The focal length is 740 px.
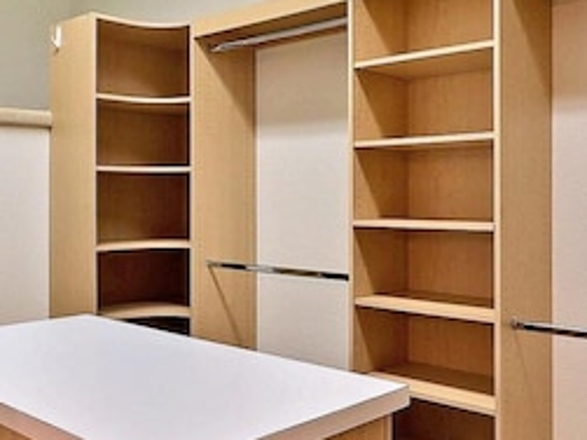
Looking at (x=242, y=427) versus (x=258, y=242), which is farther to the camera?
(x=258, y=242)

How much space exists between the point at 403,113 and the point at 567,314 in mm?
938

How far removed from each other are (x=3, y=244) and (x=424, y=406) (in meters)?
1.86

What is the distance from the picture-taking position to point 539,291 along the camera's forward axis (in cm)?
232

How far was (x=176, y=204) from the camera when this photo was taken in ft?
11.9

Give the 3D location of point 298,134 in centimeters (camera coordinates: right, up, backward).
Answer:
(2, 36, -313)

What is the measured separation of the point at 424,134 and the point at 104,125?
4.99 feet

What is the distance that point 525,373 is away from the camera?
7.42 feet

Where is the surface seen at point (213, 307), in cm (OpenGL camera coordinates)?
(-35, -39, -325)

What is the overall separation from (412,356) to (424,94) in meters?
0.98

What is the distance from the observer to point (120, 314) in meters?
3.22

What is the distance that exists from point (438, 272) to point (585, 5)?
1.02 meters

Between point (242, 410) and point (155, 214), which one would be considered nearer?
point (242, 410)

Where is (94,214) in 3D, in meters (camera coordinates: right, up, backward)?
(-0.82, 0.02, -3.10)

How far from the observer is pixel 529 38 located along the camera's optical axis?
89.5 inches

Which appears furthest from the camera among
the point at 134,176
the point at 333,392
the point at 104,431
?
the point at 134,176

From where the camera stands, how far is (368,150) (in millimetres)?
2579

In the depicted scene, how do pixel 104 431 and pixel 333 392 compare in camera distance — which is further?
pixel 333 392

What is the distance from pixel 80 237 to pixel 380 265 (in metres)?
1.32

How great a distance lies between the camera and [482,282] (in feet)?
8.35

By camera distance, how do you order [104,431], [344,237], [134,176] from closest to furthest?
[104,431]
[344,237]
[134,176]

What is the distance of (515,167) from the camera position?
2209 mm

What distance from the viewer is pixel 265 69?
328cm
